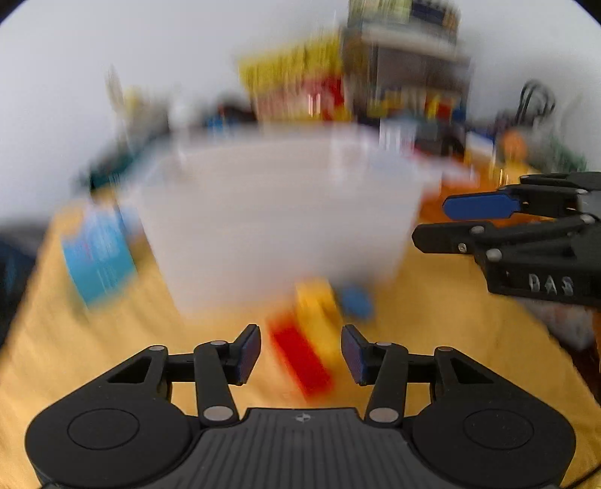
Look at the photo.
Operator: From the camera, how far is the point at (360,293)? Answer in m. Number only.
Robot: 0.285
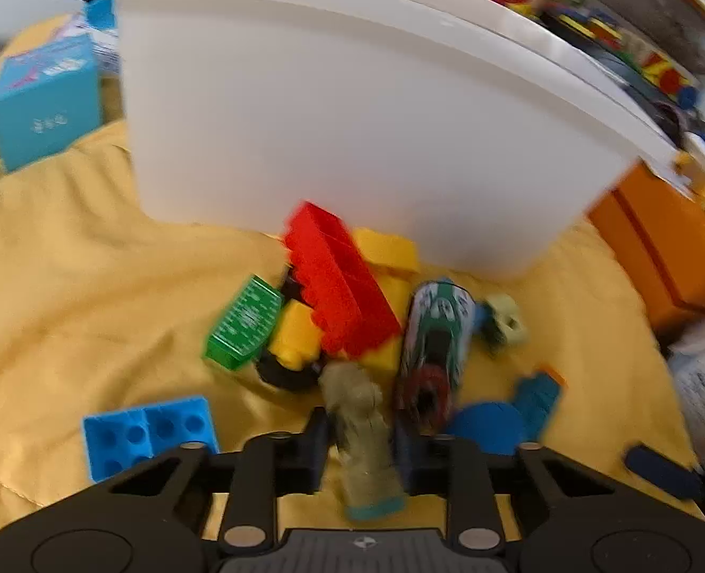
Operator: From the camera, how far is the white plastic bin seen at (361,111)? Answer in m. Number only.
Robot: 0.148
